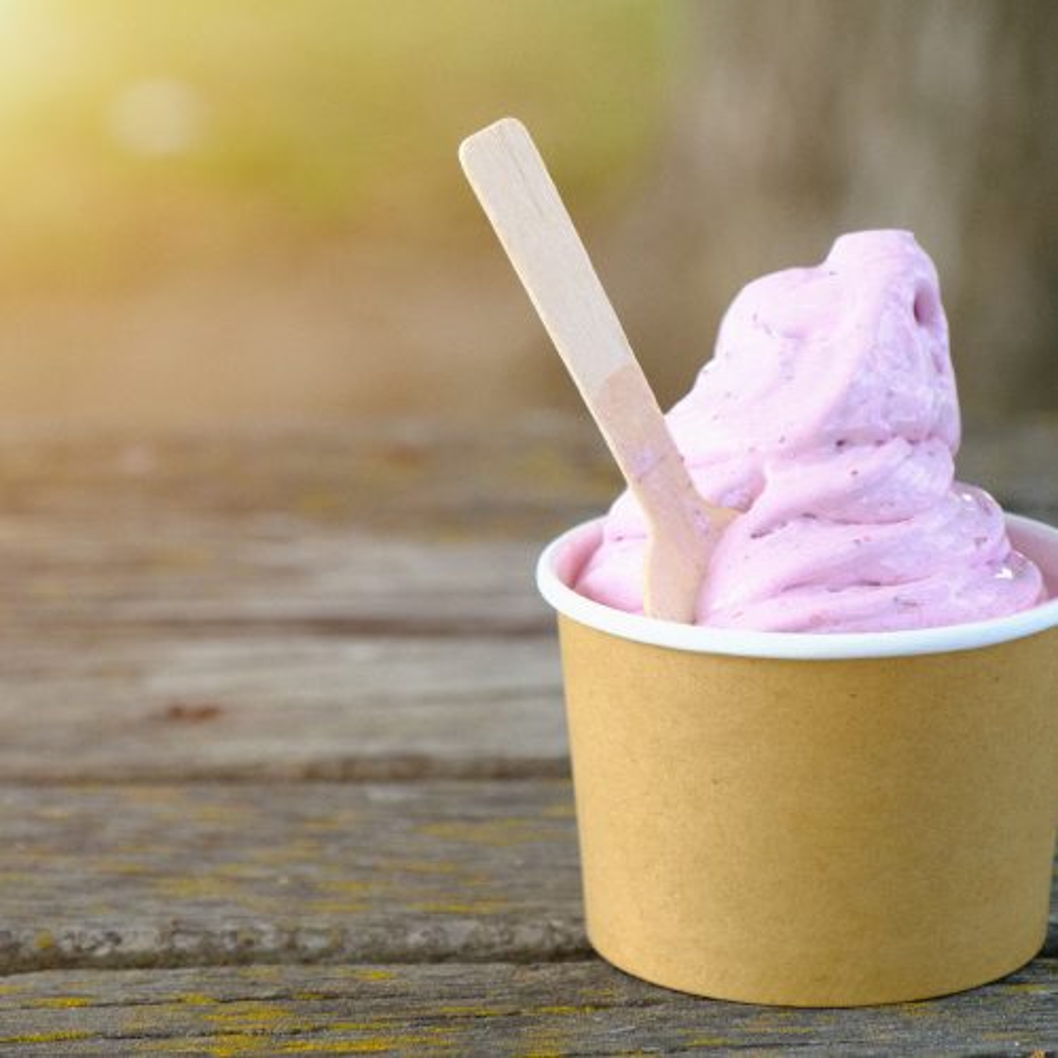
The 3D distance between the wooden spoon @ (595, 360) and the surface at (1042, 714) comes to 10 cm.
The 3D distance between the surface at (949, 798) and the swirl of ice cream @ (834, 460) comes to 6 cm.
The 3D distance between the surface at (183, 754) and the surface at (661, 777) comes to 17 cm.
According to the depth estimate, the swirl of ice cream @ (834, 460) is 51 cm from the camera.
